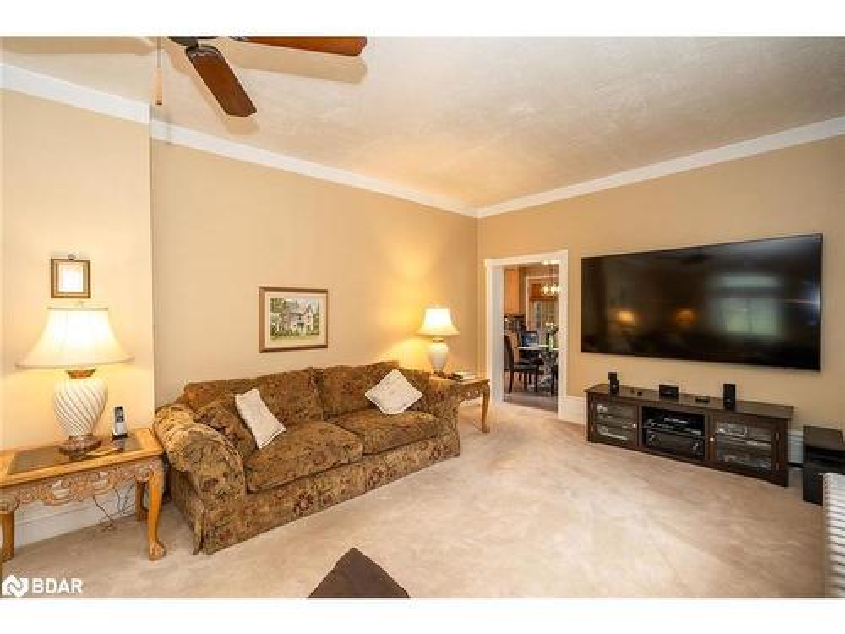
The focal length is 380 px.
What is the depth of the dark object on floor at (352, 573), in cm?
100.8
